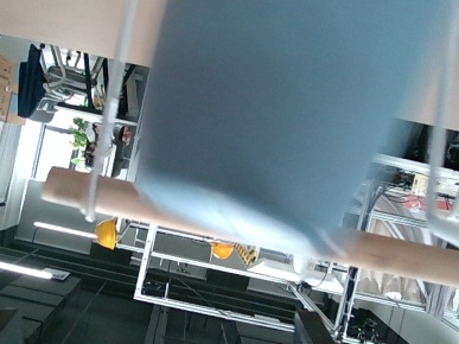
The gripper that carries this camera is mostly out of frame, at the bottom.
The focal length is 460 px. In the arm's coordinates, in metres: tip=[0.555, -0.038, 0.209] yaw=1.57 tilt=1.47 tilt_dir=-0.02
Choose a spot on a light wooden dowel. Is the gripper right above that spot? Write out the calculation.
Light wooden dowel: at (403, 259)
Spot straight below the gripper: (182, 227)
Gap right in the picture ≈ 0.080 m
Gap up in the picture ≈ 0.000 m
Picture right, in the arm's axes = (cos(yaw), sin(yaw)) = (cos(1.57), sin(1.57)) = (0.001, 1.000)
Picture up, in the arm's axes = (-sin(yaw), cos(yaw)) = (-1.000, 0.001)
Move = gap right × picture right + gap up × picture up = 0.080 × (0.001, 1.000) + 0.000 × (-1.000, 0.001) = (0.000, 0.080) m
Goal = tip + move = (0.555, -0.038) + (0.000, 0.080) = (0.555, 0.042) m
Length of the move = √(0.000² + 0.080²) = 0.080 m
Lined up (within 0.02 m)? 0.080 ≥ 0.02, so no
